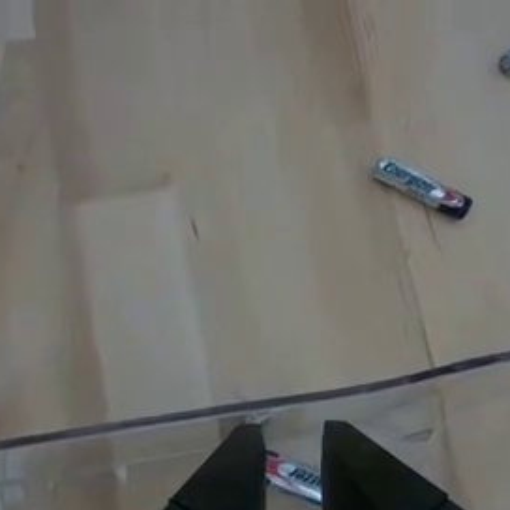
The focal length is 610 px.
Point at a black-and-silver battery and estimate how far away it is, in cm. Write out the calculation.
Position in the image: (396, 175)
Opposite edges: (375, 163), (467, 211)
Size in pixels = √((467 − 375)² + (211 − 163)²) = 104 px
Physical size ≈ 4.3 cm
Depth = focal length × physical size / size in pixels = 610 × 4.3 / 104 = 25.2 cm
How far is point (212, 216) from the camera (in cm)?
25.5
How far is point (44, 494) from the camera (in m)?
0.229
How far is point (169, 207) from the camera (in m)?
0.254
